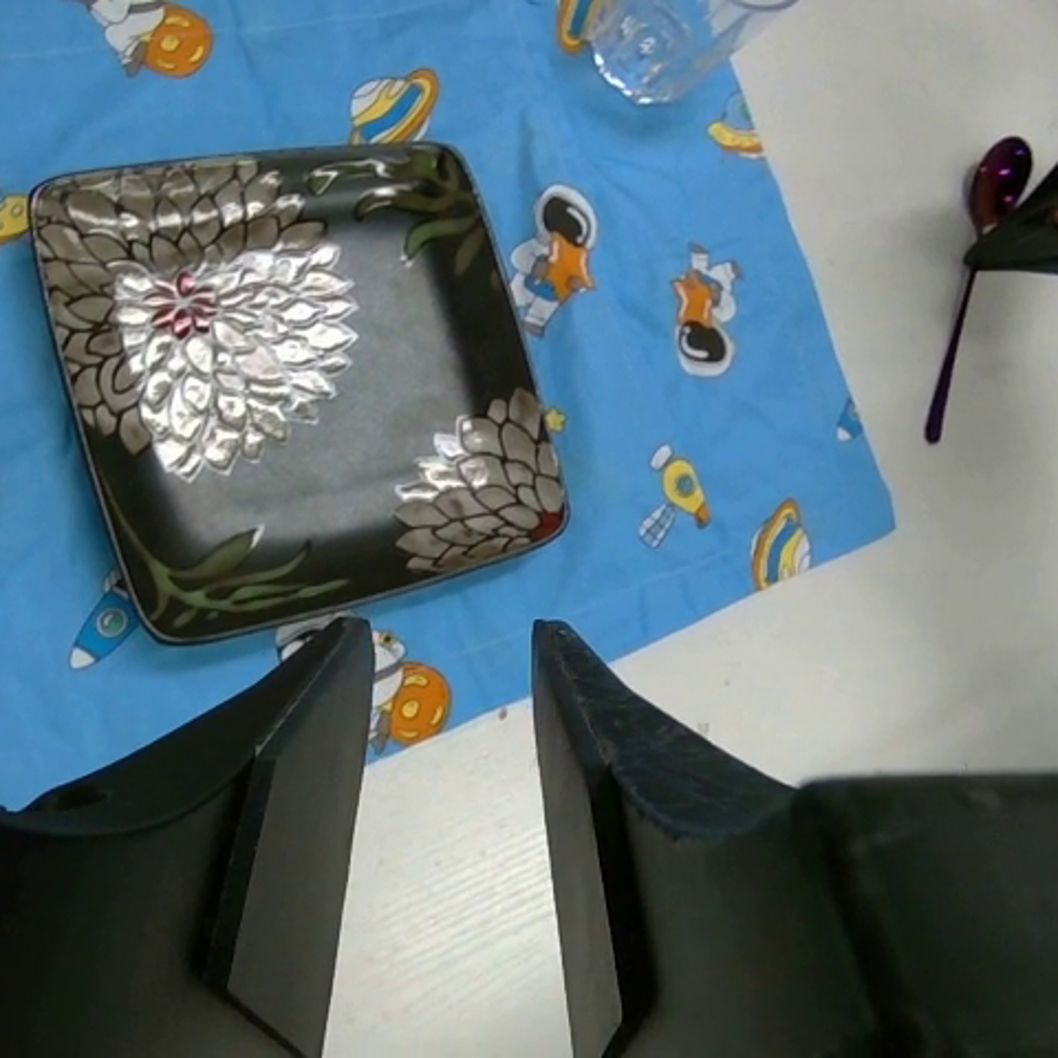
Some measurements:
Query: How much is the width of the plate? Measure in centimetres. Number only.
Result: 19.2
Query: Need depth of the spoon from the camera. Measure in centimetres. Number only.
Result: 52.9
